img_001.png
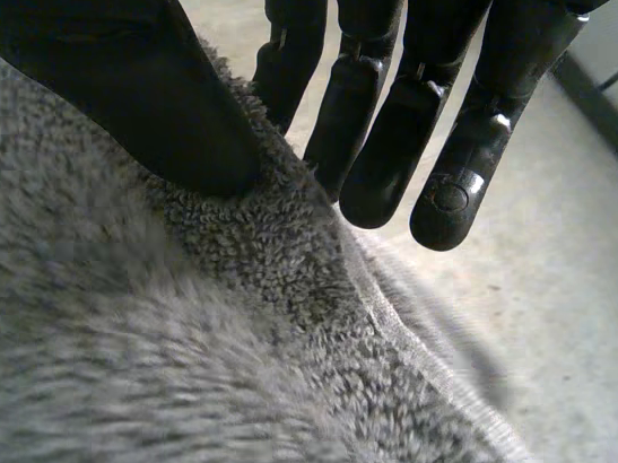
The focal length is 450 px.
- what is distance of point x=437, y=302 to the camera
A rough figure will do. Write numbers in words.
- Seventy-four centimetres
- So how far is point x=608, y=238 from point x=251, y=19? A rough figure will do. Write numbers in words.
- Ninety-four centimetres
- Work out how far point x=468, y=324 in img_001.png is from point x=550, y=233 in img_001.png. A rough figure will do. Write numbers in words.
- Thirty-seven centimetres
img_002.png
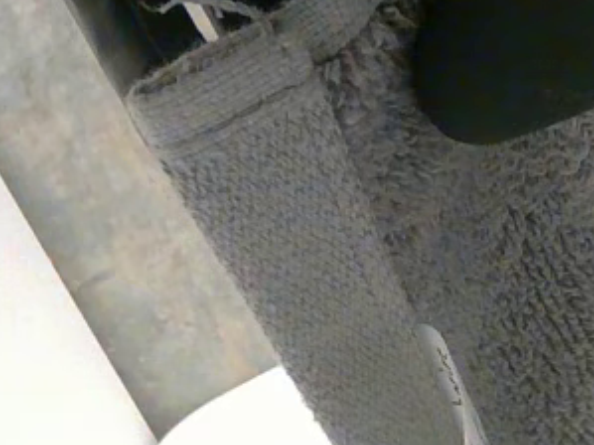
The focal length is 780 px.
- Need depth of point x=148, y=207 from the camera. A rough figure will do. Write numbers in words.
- Sixty-six centimetres
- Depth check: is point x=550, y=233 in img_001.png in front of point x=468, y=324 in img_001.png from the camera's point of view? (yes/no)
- No
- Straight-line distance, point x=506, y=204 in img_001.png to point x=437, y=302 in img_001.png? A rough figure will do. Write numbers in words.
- Thirty-three centimetres
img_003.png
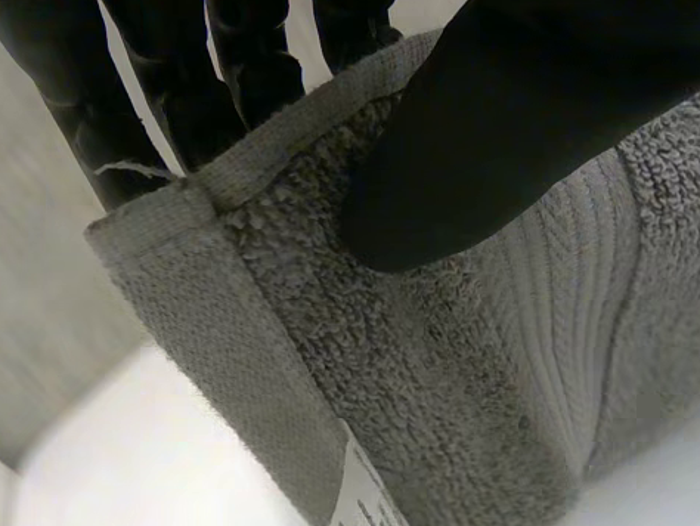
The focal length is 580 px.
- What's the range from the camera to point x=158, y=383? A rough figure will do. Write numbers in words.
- Fifty-six centimetres
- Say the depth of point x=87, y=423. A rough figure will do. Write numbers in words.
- Fifty-seven centimetres
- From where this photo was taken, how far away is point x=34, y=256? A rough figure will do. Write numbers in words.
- Fifty-nine centimetres
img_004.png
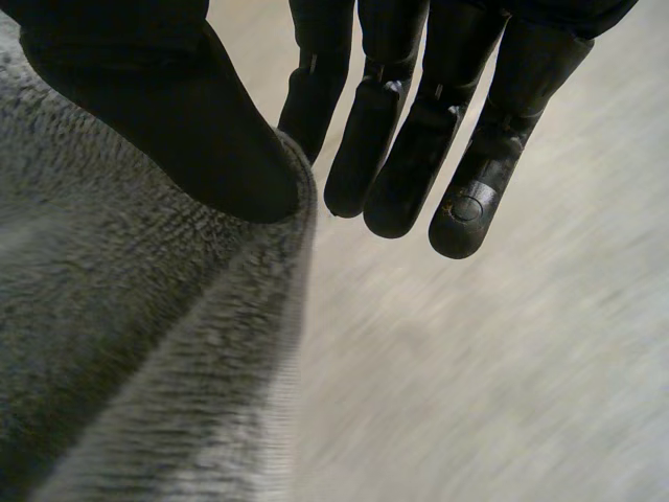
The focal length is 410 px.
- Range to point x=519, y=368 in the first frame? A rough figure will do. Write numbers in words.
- Seventy-four centimetres
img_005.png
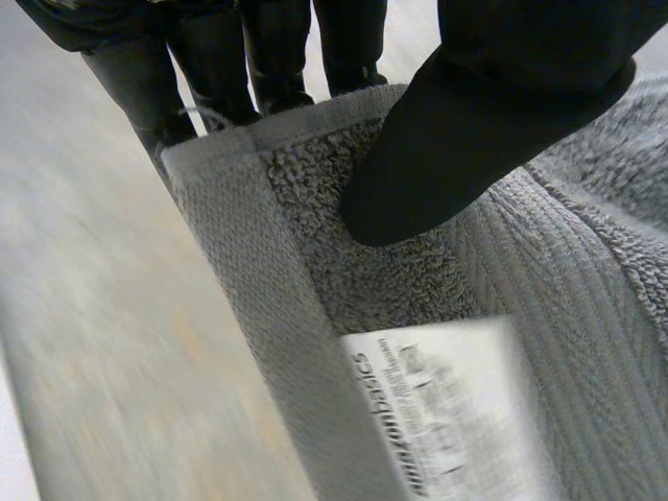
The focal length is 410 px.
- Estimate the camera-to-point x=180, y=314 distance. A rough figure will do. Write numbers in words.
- Fifty-six centimetres
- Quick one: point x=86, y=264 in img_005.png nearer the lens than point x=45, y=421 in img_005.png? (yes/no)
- No
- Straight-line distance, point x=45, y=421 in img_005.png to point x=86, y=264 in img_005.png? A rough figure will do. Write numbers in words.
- Twenty-one centimetres
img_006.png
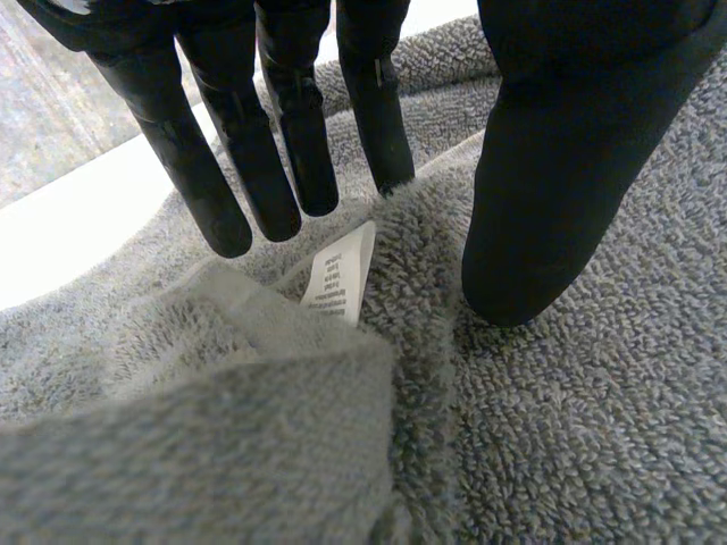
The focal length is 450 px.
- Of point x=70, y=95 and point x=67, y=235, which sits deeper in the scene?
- Point x=70, y=95
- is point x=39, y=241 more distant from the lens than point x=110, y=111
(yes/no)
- No
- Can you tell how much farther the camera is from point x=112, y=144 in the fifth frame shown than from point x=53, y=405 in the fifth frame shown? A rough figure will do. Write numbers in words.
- Fifteen centimetres
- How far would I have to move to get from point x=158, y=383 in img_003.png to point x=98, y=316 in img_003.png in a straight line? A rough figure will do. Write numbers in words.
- Thirteen centimetres
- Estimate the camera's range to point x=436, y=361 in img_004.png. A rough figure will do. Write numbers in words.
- Fifty-six centimetres
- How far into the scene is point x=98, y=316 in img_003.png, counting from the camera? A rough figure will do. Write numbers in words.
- Sixty-three centimetres
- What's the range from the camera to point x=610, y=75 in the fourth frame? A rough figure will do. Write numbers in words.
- Seventy-one centimetres
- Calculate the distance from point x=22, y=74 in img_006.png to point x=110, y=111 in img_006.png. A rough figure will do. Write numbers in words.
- Eight centimetres
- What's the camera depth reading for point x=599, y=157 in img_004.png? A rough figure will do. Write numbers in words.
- Sixty-six centimetres
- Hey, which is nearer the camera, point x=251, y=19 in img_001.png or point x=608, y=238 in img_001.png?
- Point x=251, y=19 in img_001.png
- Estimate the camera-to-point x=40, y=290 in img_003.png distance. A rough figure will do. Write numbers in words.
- Sixty centimetres
